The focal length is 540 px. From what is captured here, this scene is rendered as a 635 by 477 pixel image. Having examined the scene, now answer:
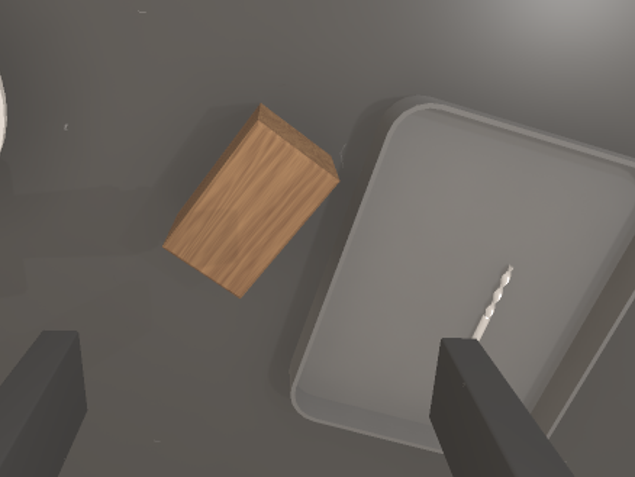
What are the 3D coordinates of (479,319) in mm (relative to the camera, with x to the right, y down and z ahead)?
(78, 39, 279)

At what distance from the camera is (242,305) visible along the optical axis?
0.27 metres

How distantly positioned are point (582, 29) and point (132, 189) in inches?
8.00

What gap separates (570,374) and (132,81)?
0.816 feet

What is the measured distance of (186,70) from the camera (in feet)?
0.73

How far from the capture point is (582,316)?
0.926 feet

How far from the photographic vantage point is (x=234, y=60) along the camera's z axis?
0.731ft

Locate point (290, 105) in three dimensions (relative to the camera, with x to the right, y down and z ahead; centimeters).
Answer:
(-1.2, -5.8, 23.2)

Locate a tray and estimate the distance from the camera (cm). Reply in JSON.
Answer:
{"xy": [460, 252], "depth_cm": 26.4}

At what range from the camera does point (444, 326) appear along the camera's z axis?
280 millimetres

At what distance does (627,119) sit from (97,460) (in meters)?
0.32

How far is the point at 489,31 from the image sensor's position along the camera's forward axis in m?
0.23

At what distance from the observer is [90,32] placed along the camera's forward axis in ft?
0.70

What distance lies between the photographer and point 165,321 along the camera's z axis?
0.891ft

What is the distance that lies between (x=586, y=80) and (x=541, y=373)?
14.6cm

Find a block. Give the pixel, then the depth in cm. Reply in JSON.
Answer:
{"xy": [251, 202], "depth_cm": 20.8}
